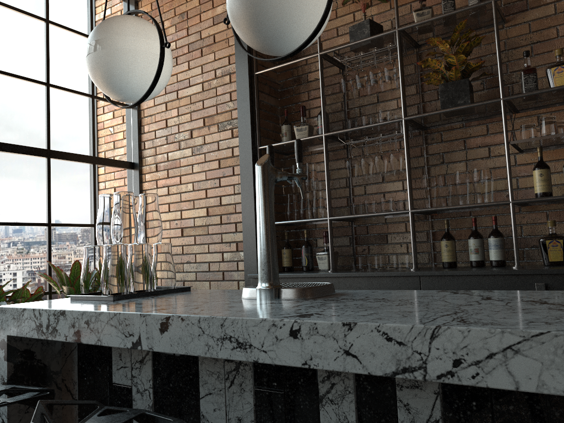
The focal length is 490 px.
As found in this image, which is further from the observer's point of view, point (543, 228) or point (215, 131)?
point (215, 131)

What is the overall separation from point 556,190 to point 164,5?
11.1ft

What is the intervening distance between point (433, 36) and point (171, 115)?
216cm

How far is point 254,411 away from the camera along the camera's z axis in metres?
1.37

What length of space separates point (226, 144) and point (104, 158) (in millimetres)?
1109

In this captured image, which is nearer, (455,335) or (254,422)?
(455,335)

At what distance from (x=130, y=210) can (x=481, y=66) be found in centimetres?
227

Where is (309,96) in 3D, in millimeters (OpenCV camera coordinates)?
(218, -899, 3826)

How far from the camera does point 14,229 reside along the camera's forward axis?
135 inches

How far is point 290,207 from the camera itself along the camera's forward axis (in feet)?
11.8

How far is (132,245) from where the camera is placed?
1.96 m

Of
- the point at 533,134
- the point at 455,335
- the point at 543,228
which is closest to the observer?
the point at 455,335

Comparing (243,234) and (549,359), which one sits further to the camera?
(243,234)

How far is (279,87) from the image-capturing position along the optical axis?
4.00 metres

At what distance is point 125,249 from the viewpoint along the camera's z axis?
2032mm

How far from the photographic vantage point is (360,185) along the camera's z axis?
3.57m

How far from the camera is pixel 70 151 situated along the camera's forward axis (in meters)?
3.85

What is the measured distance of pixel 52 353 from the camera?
187 centimetres

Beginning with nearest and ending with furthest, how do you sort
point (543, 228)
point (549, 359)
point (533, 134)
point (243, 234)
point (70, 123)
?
point (549, 359), point (533, 134), point (543, 228), point (243, 234), point (70, 123)

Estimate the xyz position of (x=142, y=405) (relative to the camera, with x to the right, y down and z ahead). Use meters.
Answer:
(-0.46, 0.65, 1.63)

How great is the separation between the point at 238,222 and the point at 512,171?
6.22 ft

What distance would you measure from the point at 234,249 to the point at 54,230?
4.50 feet

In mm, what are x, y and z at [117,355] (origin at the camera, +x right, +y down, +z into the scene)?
(-576, 505, 1711)
